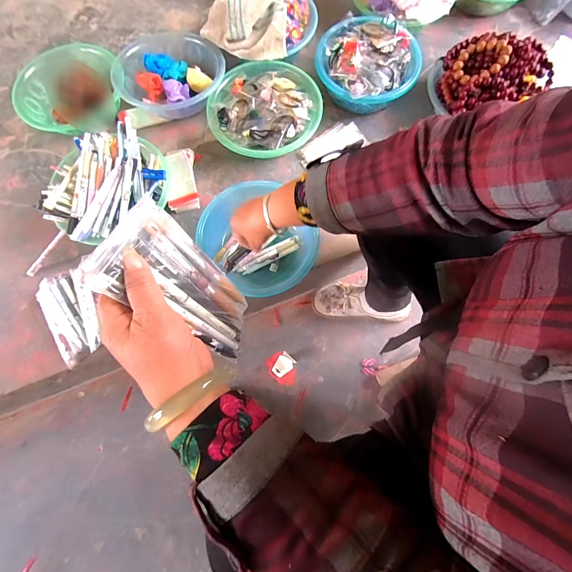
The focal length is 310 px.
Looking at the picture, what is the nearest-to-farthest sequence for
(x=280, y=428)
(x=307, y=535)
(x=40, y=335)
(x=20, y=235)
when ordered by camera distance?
(x=307, y=535) → (x=280, y=428) → (x=40, y=335) → (x=20, y=235)

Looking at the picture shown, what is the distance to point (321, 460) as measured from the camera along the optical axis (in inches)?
9.78

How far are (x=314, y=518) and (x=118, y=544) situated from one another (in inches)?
27.92

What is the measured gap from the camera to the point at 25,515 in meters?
0.701

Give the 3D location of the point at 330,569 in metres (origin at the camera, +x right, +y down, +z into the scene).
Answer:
(0.029, 0.184, 0.203)

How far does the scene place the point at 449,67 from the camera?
641mm

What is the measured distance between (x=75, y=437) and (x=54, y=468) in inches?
2.96

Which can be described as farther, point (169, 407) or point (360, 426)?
point (360, 426)

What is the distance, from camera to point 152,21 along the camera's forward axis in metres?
0.825

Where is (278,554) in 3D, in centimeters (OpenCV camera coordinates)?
(-0.5, 17.5, 20.4)

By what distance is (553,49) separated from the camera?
2.380ft

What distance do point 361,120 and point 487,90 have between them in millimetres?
246

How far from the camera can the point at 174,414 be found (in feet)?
0.722

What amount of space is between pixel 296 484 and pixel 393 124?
29.58 inches

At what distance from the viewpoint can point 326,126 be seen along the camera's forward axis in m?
0.720

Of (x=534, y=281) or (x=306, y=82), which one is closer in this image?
(x=534, y=281)

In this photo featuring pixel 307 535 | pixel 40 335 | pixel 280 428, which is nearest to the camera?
pixel 307 535

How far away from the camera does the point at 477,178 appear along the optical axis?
25.1 centimetres

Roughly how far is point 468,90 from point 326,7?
1.547 feet

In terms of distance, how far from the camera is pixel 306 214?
390 mm

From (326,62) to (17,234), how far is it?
2.525ft

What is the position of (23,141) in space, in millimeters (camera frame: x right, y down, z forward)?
(-621, -343, 738)

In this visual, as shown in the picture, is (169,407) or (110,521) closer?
(169,407)
